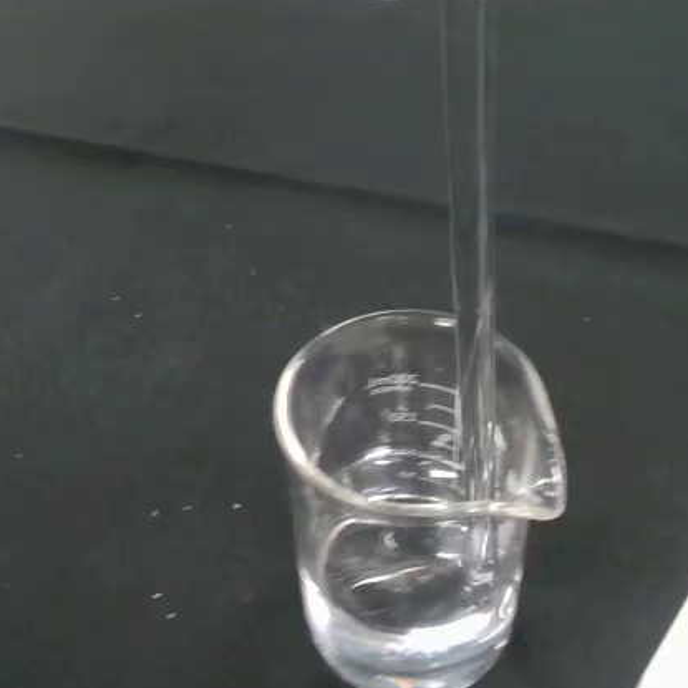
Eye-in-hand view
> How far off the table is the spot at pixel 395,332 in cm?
~9.1 cm
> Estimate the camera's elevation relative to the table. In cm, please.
~28.8 cm
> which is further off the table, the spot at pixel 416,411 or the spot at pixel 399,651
the spot at pixel 416,411
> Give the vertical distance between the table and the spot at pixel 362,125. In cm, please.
~0.0 cm
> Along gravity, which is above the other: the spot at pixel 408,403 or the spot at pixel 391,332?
the spot at pixel 391,332
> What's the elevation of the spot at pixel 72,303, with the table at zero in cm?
~0.0 cm
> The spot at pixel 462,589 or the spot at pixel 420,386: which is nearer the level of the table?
the spot at pixel 462,589
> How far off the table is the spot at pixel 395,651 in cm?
~2.6 cm
